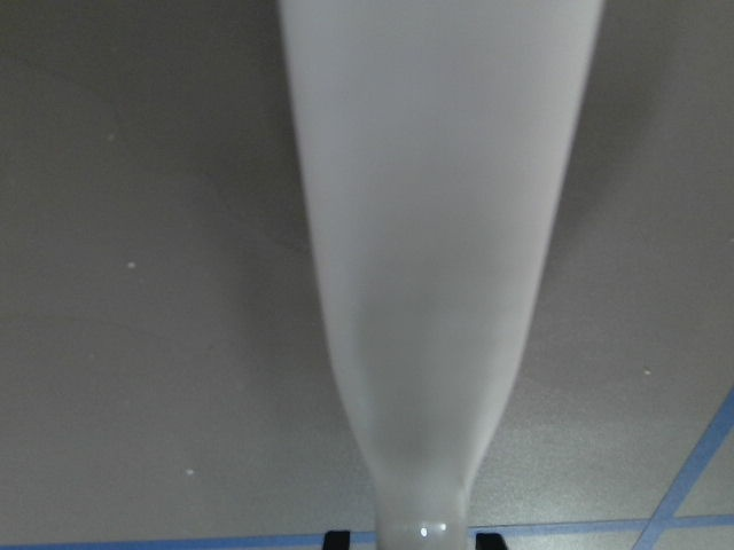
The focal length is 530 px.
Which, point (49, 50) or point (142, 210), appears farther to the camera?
point (142, 210)

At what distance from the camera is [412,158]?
12.4 centimetres

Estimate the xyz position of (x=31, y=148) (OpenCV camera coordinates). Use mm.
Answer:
(-82, -30, 128)

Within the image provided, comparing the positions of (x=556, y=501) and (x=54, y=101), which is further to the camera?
(x=556, y=501)

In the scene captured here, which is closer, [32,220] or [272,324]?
[32,220]

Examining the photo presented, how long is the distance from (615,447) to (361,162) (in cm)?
16.4

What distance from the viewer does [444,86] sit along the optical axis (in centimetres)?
11.6

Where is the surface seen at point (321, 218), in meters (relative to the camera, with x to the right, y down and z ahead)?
(-0.012, -0.015, 0.140)

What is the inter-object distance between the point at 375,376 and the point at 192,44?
0.325ft

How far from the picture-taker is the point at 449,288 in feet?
0.466

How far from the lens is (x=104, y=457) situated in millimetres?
205

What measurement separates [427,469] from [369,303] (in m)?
0.055

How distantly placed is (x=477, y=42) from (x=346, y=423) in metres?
0.139

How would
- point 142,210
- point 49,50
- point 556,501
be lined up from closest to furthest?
point 49,50, point 142,210, point 556,501

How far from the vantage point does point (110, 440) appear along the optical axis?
0.652 feet

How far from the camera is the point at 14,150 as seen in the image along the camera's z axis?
0.422ft

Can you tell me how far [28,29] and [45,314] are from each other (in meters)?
0.084

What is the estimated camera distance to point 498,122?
122 mm

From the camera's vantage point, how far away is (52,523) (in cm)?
23.2

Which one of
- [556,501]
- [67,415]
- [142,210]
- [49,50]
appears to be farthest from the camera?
[556,501]

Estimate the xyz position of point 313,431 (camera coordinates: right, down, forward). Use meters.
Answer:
(-0.021, 0.060, 0.200)

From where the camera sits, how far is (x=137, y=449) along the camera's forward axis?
20.3 cm

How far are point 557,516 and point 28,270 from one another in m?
0.235
